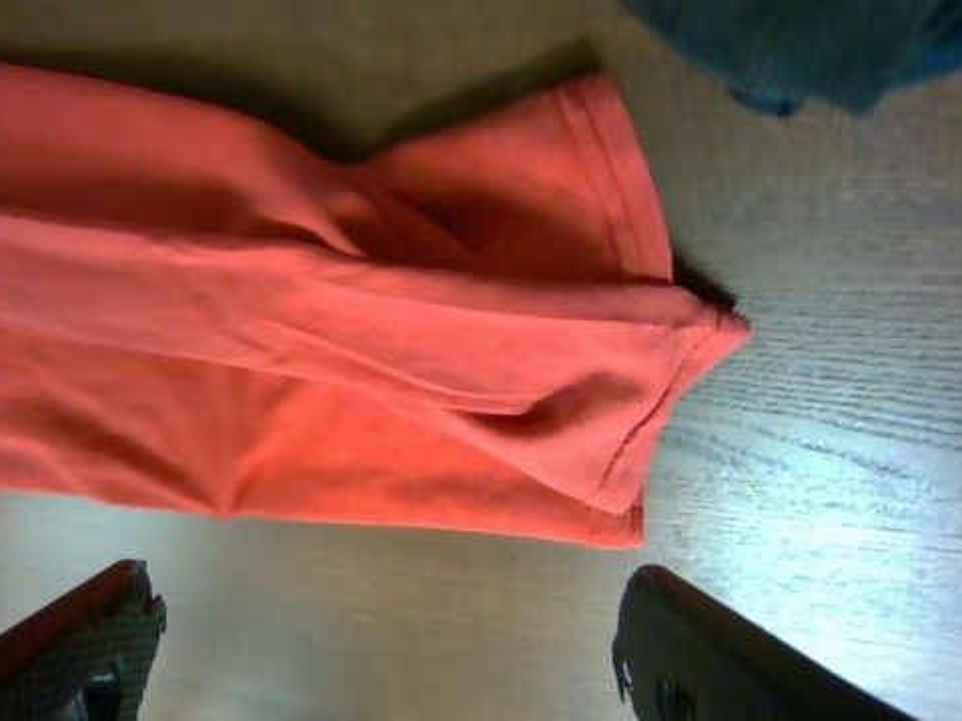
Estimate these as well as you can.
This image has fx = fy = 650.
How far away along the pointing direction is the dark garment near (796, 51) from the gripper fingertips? About 7.1 cm.
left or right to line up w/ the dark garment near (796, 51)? Right, that's it.
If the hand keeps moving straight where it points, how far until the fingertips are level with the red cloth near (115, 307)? The red cloth near (115, 307) is 14.0 cm ahead.
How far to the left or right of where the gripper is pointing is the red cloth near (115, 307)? 9.5 cm left to line up with the red cloth near (115, 307).
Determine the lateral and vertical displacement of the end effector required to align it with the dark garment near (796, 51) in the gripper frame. The alignment correction needed for the dark garment near (796, 51) in the gripper's frame is 8.1 cm right and 7.4 cm up.
